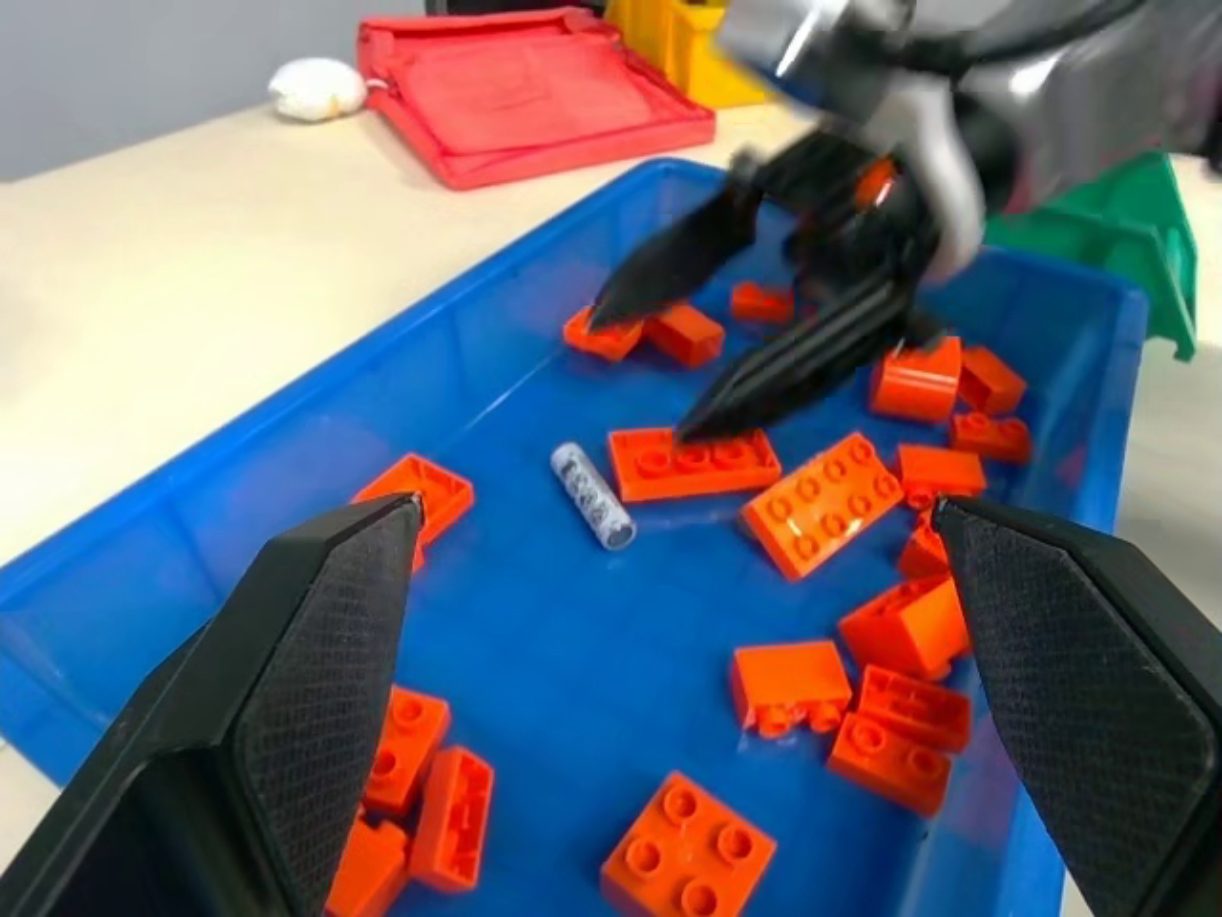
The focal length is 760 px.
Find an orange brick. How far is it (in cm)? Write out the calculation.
Position in the image: (787, 686)
Edges: (734, 694), (848, 684)
Size in the image = sqrt((848 - 734)**2 + (694 - 684)**2) = 114 px
Real size ~ 3.2 cm
Depth = focal length * real size / size in the image = 760 * 3.2 / 114 = 21.3 cm
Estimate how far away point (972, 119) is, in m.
0.211
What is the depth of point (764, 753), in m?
0.211
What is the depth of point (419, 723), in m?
0.199
